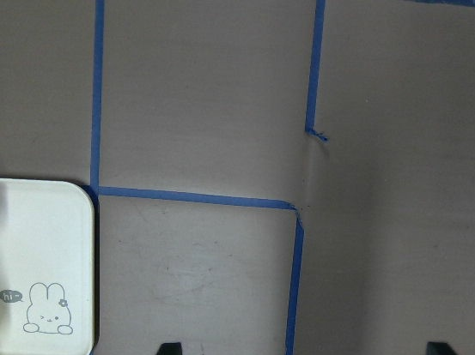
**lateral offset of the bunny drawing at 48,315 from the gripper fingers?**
Probably 288 millimeters to the left.

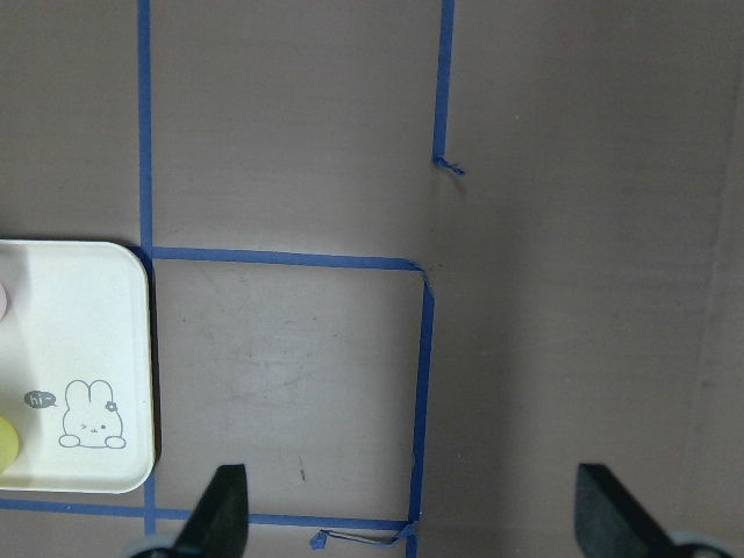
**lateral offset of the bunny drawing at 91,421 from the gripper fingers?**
Probably 266 millimeters to the left.

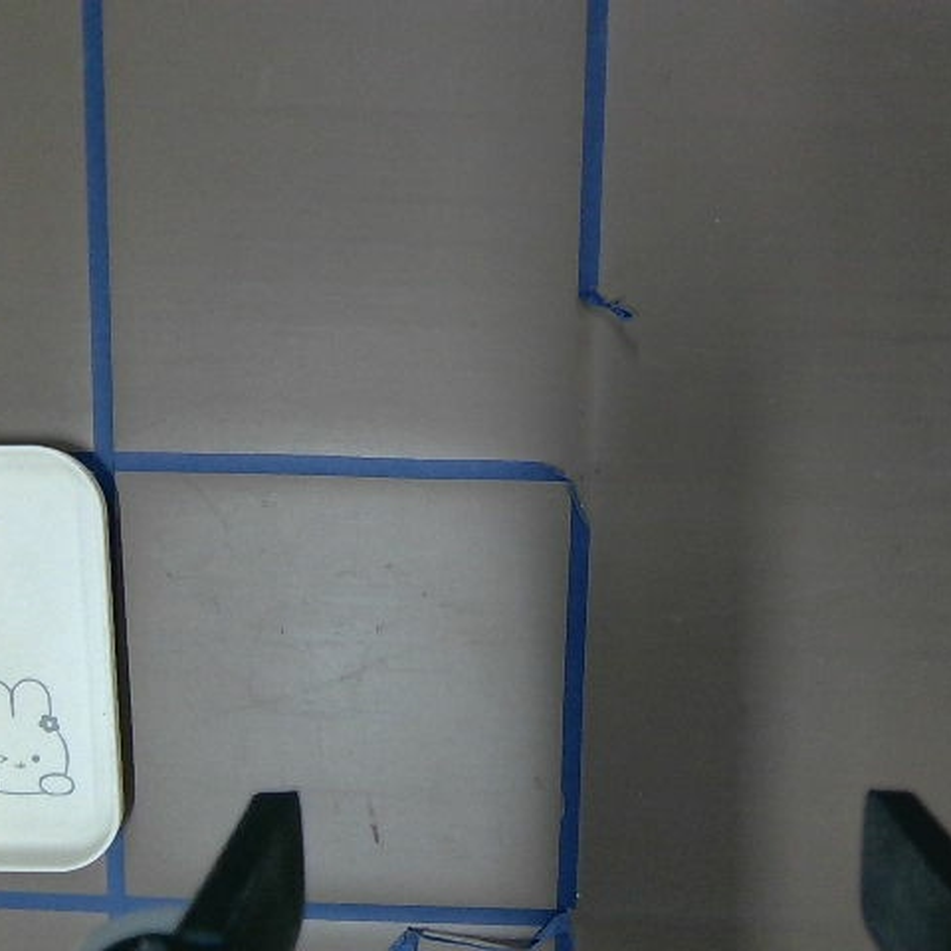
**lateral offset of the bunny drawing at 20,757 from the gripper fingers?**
Probably 276 millimeters to the left.

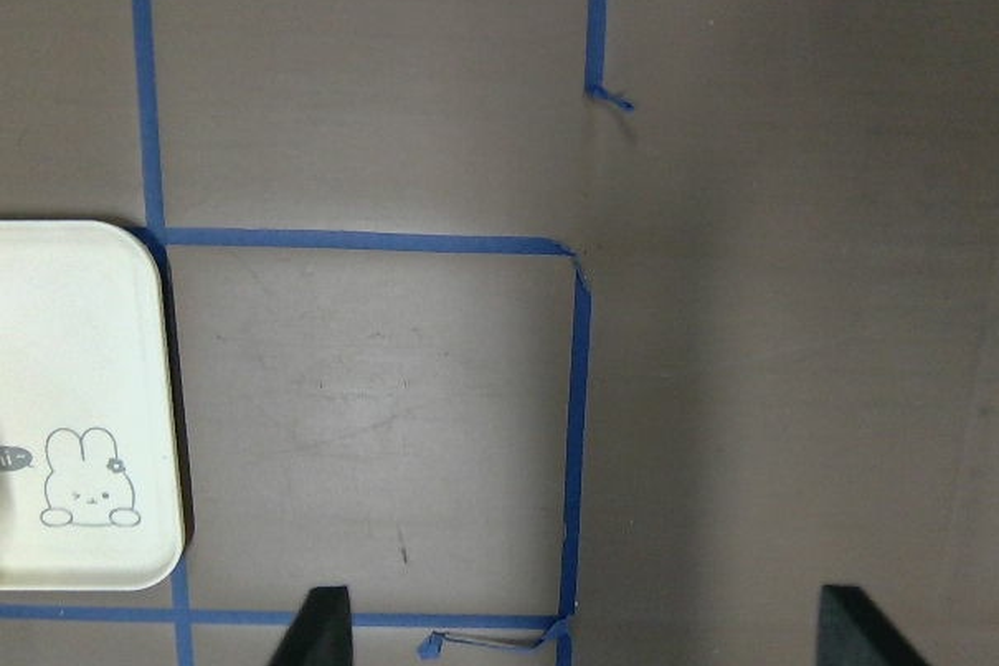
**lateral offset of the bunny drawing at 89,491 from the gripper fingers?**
Probably 279 millimeters to the left.

